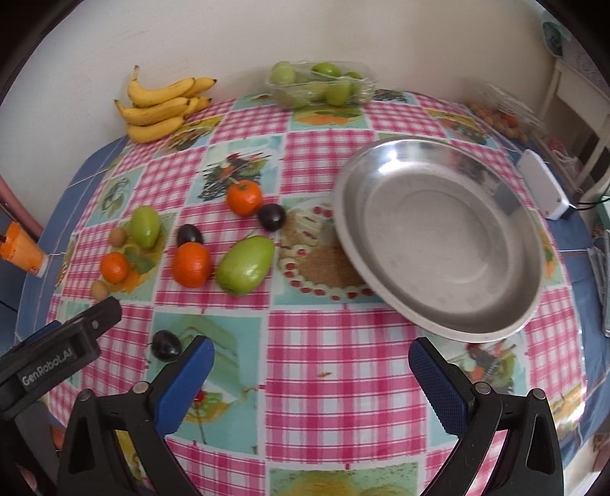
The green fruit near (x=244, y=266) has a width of 3.6 cm.
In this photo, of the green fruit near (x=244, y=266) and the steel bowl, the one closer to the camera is the green fruit.
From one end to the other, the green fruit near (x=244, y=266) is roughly 5.3 cm.
